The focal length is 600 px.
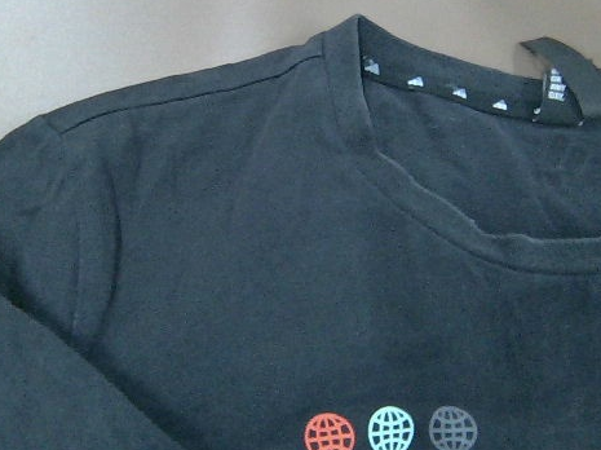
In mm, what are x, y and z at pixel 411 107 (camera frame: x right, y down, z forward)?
(50, -53, 271)

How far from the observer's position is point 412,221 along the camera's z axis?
0.248 metres

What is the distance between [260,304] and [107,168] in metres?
0.081

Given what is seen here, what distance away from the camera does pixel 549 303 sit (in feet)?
0.808

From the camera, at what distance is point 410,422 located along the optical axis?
8.62 inches

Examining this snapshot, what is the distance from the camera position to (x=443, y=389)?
22.6 centimetres

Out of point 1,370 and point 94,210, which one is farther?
point 94,210

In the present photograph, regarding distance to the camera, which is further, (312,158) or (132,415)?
(312,158)

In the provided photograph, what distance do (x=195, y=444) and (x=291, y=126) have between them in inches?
5.14

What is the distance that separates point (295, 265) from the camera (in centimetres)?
23.4

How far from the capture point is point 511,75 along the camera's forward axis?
286 millimetres

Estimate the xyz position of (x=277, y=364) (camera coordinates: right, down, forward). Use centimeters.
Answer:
(-0.9, 5.0, 21.9)

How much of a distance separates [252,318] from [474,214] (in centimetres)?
10.5

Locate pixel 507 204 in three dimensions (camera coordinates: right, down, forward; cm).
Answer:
(8.8, -0.9, 26.2)

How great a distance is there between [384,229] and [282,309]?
54 mm

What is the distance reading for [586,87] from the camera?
0.280 meters

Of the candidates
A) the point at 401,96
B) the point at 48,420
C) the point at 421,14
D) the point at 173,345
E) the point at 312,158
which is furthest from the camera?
the point at 421,14

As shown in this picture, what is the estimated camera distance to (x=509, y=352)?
23.6 centimetres

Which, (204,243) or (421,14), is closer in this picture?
(204,243)

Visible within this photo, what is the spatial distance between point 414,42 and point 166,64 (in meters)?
0.119

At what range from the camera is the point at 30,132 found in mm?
236

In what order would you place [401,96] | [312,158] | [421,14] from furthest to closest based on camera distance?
[421,14], [401,96], [312,158]

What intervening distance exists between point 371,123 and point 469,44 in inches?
3.10
